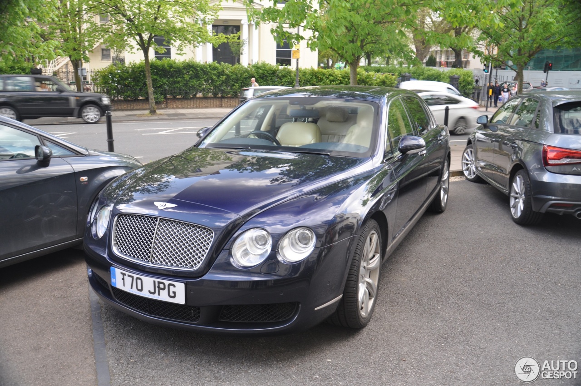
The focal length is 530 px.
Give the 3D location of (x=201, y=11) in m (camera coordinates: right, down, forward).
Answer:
(-3.99, -8.16, 24.05)

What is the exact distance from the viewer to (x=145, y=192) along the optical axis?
3.59 metres

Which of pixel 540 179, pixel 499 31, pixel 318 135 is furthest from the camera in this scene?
pixel 499 31

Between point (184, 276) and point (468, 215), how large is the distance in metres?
4.95

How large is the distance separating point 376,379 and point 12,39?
12.2 m

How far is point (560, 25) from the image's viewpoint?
17.5 metres

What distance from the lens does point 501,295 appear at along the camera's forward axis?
4414mm

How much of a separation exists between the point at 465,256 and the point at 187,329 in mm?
3250

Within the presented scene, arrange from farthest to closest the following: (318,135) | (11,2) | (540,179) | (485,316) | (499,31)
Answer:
(499,31), (11,2), (540,179), (318,135), (485,316)

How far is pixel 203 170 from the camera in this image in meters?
3.95

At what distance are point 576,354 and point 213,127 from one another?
11.7 ft

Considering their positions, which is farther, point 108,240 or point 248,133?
point 248,133

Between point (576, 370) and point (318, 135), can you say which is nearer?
point (576, 370)

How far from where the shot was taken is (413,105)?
6043mm

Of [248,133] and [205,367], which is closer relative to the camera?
[205,367]

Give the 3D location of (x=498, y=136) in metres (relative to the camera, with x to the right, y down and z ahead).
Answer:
(2.88, -0.79, 7.41)

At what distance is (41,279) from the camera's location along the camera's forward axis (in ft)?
15.5

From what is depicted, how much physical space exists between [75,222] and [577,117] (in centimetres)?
544

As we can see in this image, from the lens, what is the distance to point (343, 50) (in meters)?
12.2

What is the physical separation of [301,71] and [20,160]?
27241mm

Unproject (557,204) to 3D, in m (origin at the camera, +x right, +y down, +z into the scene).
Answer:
(2.93, 0.12, 5.87)

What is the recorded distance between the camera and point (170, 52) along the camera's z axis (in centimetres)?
3675

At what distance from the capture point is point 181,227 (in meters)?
3.22
